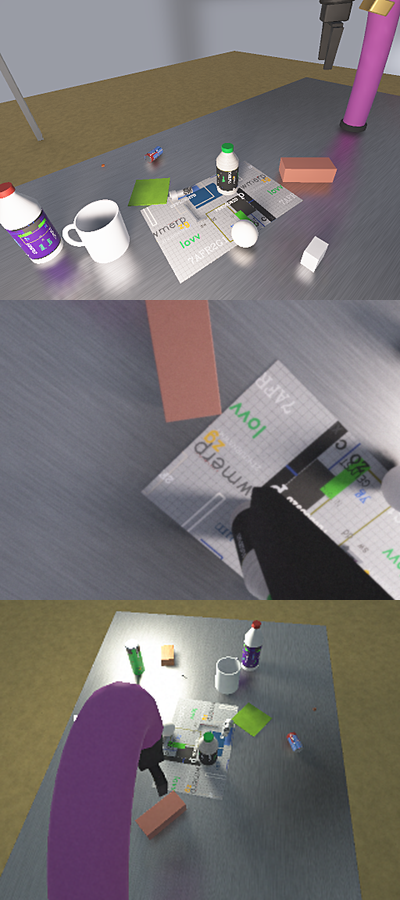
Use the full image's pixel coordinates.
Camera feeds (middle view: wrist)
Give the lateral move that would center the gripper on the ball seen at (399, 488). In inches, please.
10.6 in to the right.
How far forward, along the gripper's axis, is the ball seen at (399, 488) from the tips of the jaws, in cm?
25.6 cm.
